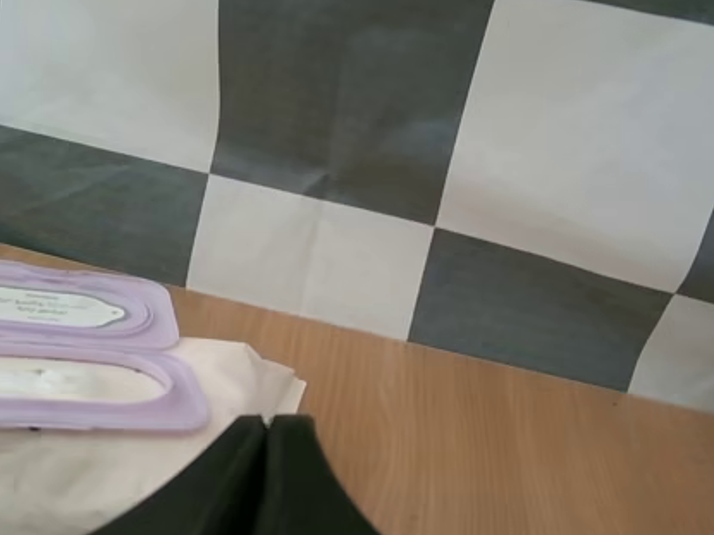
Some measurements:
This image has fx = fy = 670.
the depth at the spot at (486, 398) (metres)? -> 0.417m
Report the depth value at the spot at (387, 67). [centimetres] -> 39.4cm
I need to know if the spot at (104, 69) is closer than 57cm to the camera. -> yes
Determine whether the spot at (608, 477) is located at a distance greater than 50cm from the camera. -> no
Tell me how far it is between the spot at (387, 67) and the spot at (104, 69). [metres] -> 0.187m
